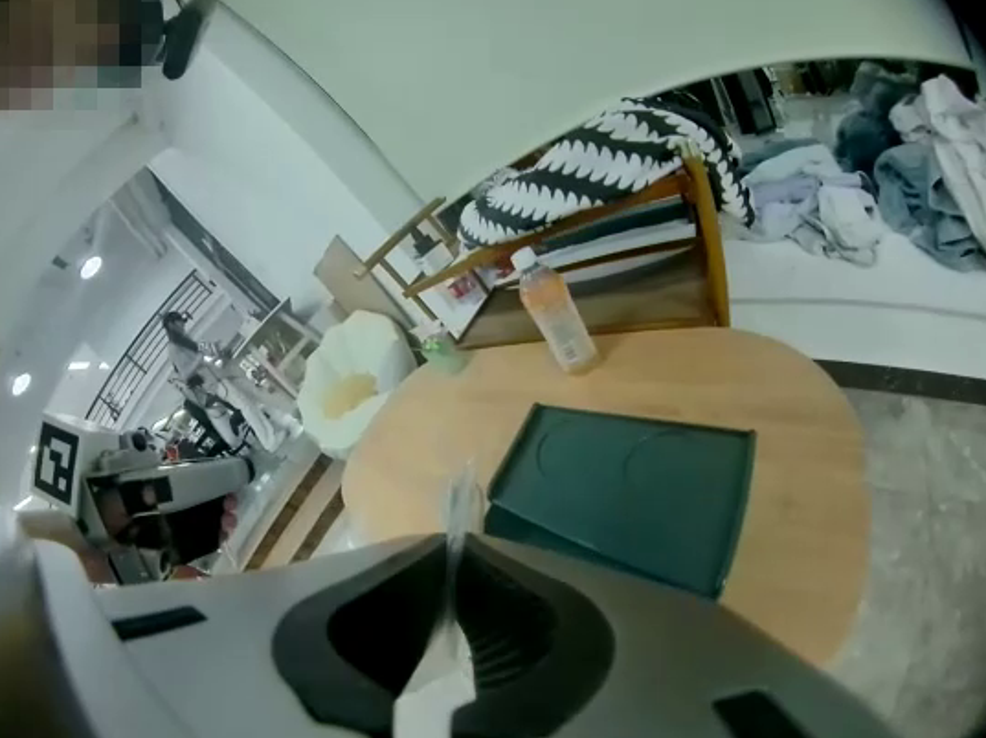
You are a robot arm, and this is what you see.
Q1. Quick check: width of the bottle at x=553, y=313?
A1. approx. 6.5 centimeters

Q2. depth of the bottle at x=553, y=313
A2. approx. 36.9 centimeters

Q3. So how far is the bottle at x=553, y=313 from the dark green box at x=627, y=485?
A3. approx. 24.4 centimeters

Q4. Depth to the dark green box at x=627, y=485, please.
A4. approx. 23.8 centimeters

